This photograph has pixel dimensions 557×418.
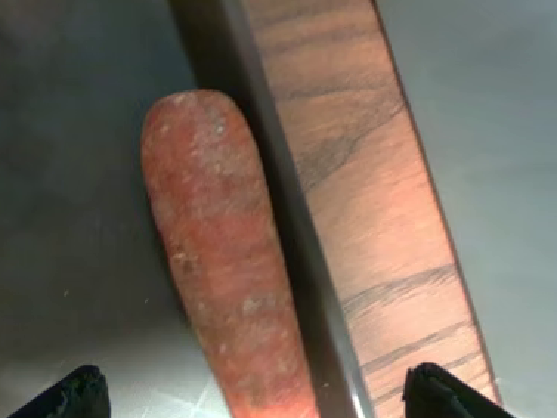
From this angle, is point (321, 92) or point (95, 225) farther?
point (321, 92)

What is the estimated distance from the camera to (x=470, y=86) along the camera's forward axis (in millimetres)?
129

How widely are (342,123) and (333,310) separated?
2.23 inches

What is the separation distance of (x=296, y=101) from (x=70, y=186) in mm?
68

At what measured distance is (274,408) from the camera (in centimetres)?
11.3

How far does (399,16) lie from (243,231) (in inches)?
3.30

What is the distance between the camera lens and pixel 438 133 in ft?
0.478

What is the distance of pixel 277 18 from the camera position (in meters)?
0.141

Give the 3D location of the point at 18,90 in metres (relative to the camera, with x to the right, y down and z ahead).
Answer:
(-0.065, -0.029, 0.116)

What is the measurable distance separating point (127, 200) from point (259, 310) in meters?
0.046

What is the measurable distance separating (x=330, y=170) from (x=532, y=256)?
59mm

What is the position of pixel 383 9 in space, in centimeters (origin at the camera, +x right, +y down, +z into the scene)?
(3.2, -6.0, 14.9)

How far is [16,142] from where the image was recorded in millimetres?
116

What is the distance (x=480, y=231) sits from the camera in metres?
0.143

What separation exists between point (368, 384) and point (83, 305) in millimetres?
88

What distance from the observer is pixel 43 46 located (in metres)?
0.118

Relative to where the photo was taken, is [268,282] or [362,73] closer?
[268,282]

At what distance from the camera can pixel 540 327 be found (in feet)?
0.442

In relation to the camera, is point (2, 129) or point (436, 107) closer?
point (2, 129)

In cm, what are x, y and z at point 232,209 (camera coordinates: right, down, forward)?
(-1.0, 0.0, 10.6)

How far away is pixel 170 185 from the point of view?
0.105 meters
